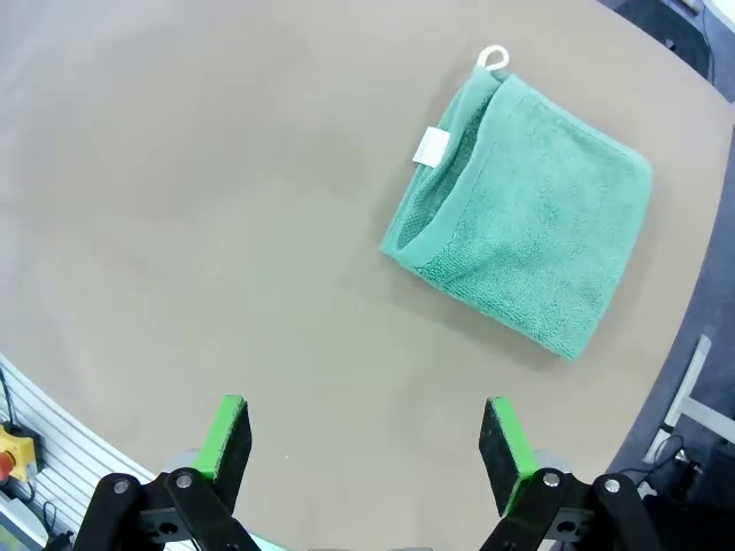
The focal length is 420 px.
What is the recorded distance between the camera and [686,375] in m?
1.13

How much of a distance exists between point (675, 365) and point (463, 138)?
54.48 inches

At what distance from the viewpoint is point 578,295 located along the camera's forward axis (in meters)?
0.28

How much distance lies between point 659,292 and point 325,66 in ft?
1.14

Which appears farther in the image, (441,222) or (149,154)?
(149,154)

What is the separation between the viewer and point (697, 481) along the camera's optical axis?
1.10 meters

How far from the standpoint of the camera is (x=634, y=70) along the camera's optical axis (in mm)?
294

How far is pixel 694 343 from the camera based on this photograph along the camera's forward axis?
114.7cm

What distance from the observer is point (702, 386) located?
1154 mm

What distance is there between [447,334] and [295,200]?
0.16 metres

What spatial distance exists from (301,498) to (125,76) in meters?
0.43

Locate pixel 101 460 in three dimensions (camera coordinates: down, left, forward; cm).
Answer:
(26.6, 40.2, 49.2)

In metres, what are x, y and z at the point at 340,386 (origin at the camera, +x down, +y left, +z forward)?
(0.081, 0.023, 0.323)

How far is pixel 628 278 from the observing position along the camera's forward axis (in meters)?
0.31

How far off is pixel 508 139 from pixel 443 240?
9.4 cm

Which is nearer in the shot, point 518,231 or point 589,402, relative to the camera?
point 518,231

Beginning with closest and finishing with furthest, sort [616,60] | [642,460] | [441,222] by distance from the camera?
[441,222] → [616,60] → [642,460]

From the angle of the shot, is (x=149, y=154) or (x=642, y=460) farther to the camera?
(x=642, y=460)

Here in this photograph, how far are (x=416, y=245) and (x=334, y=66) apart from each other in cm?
17.0

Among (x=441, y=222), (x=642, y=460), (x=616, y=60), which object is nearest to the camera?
(x=441, y=222)

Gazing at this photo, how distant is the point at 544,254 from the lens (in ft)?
0.92

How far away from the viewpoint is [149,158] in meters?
0.32

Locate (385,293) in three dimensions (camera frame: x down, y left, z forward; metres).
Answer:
(0.007, -0.012, 0.316)
